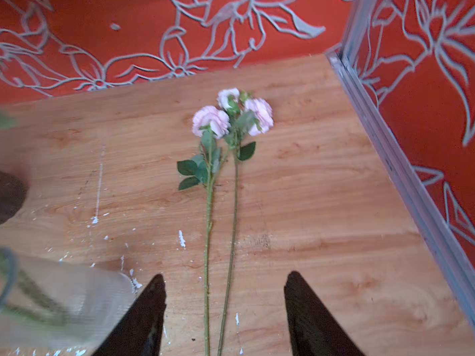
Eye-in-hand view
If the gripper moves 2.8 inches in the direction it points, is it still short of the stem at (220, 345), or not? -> yes
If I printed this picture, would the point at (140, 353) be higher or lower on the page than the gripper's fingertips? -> lower
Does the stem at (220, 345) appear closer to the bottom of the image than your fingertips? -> yes
